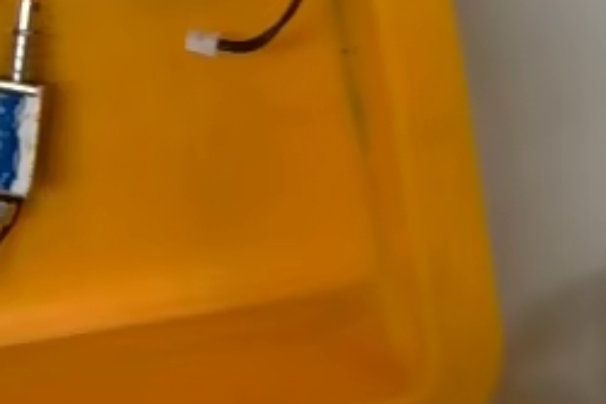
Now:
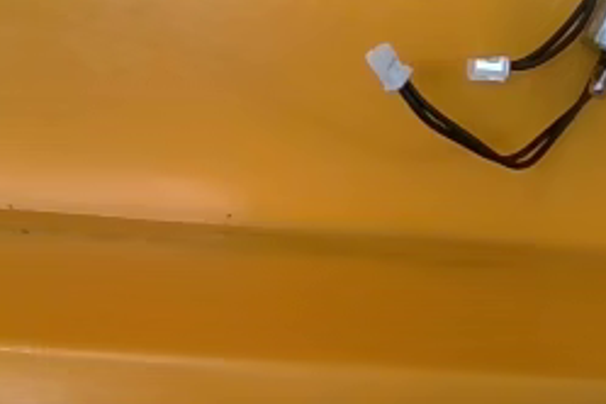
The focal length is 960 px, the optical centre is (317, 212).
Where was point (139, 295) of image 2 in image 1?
out of view
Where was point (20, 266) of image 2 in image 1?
out of view
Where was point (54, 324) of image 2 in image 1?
out of view
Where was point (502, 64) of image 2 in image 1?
out of view
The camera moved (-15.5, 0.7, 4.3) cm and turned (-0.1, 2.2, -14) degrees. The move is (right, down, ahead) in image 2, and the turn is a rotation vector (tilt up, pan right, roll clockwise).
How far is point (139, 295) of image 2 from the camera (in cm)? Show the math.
Match in image 1: out of view, so can't triangulate
Depth ≈ 19.1 cm
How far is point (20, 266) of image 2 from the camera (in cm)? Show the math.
Match in image 1: out of view, so can't triangulate
Depth ≈ 19.9 cm
